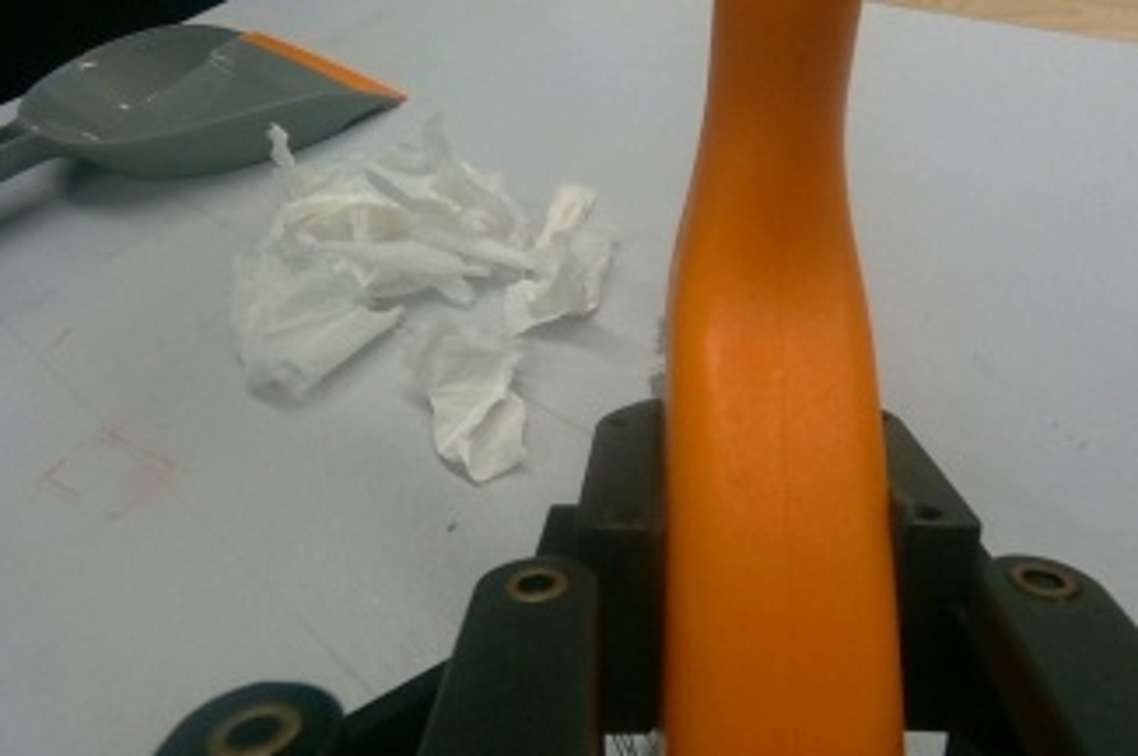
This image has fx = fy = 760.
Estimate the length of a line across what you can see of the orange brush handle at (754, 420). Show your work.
True span ≈ 2.3 cm
Endpoints: (670, 420), (880, 420)
Apparent span = 880 - 670 = 210 px
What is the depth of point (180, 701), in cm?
19.4
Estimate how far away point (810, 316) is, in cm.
8.5
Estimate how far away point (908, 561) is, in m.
0.08
